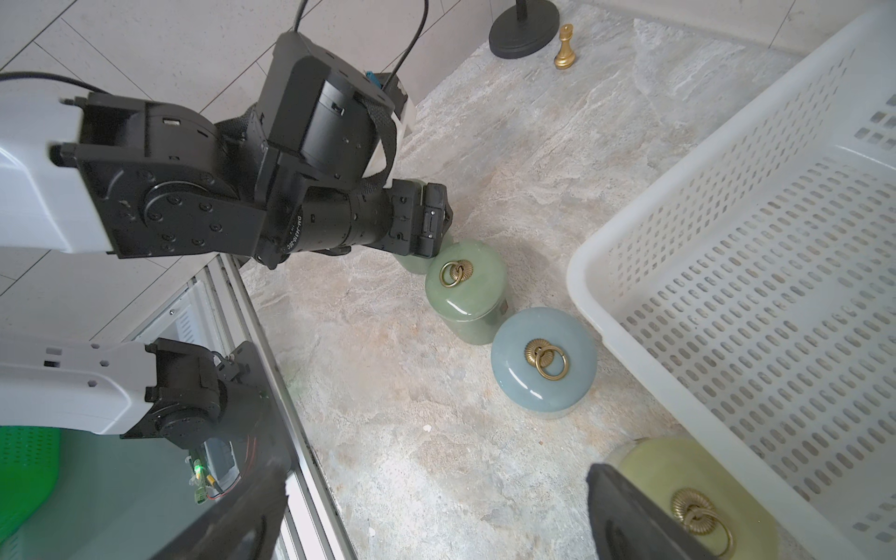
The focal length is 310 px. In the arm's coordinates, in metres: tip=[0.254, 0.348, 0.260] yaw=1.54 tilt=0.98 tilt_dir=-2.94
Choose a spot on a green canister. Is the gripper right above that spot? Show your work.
Green canister: at (468, 290)
Spot straight below the gripper: (520, 470)
Error right in the picture ≈ -0.022 m
Error up in the picture ≈ 0.138 m
Picture right, in the arm's axes = (cos(yaw), sin(yaw)) = (cos(1.54), sin(1.54)) = (0.031, 1.000)
Picture up, in the arm's axes = (-sin(yaw), cos(yaw)) = (-1.000, 0.031)
Move = error right × picture right + error up × picture up = -0.022 × (0.031, 1.000) + 0.138 × (-1.000, 0.031) = (-0.139, -0.018) m
Goal = tip + move = (0.254, 0.348) + (-0.139, -0.018) = (0.115, 0.330) m
Length of the move = √((-0.139)² + (-0.018)²) = 0.140 m
Lined up (within 0.02 m)? 0.140 ≥ 0.02, so no
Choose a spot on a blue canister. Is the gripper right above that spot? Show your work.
Blue canister: at (542, 346)
Spot straight below the gripper: (520, 470)
Error right in the picture ≈ 0.036 m
Error up in the picture ≈ 0.081 m
Picture right, in the arm's axes = (cos(yaw), sin(yaw)) = (cos(1.54), sin(1.54)) = (0.031, 1.000)
Picture up, in the arm's axes = (-sin(yaw), cos(yaw)) = (-1.000, 0.031)
Move = error right × picture right + error up × picture up = 0.036 × (0.031, 1.000) + 0.081 × (-1.000, 0.031) = (-0.080, 0.039) m
Goal = tip + move = (0.254, 0.348) + (-0.080, 0.039) = (0.174, 0.387) m
Length of the move = √((-0.080)² + 0.039²) = 0.089 m
Lined up (within 0.02 m)? 0.089 ≥ 0.02, so no
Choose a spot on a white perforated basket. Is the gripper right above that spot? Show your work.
White perforated basket: at (732, 286)
Spot straight below the gripper: (520, 470)
Error right in the picture ≈ 0.216 m
Error up in the picture ≈ 0.148 m
Picture right, in the arm's axes = (cos(yaw), sin(yaw)) = (cos(1.54), sin(1.54)) = (0.031, 1.000)
Picture up, in the arm's axes = (-sin(yaw), cos(yaw)) = (-1.000, 0.031)
Move = error right × picture right + error up × picture up = 0.216 × (0.031, 1.000) + 0.148 × (-1.000, 0.031) = (-0.141, 0.221) m
Goal = tip + move = (0.254, 0.348) + (-0.141, 0.221) = (0.113, 0.569) m
Length of the move = √((-0.141)² + 0.221²) = 0.262 m
Lined up (within 0.02 m)? 0.262 ≥ 0.02, so no
